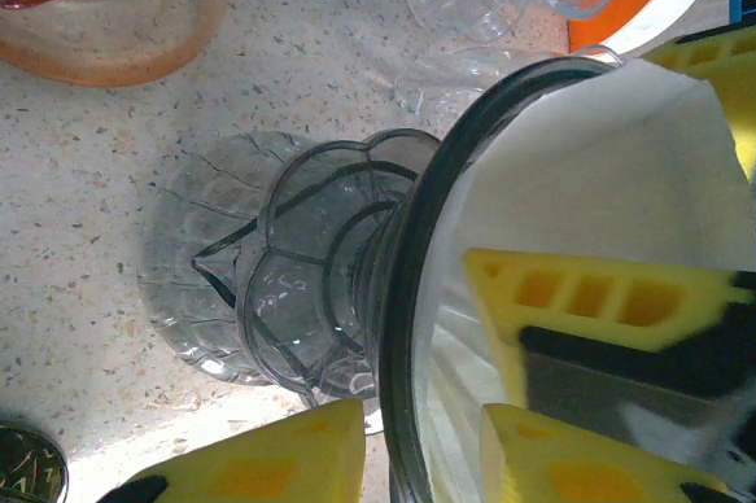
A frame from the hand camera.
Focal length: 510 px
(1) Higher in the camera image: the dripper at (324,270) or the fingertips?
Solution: The dripper at (324,270) is higher in the camera image.
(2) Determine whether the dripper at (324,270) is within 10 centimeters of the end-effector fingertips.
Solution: Yes
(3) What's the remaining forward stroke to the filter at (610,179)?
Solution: 5.2 centimeters from the fingertips.
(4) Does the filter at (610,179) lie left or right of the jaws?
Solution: Right, that's it.
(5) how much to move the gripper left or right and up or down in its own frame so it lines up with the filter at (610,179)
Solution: It's 4.6 centimeters right and 3.0 centimeters up in the gripper's frame.
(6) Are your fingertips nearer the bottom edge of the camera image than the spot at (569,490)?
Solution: No.
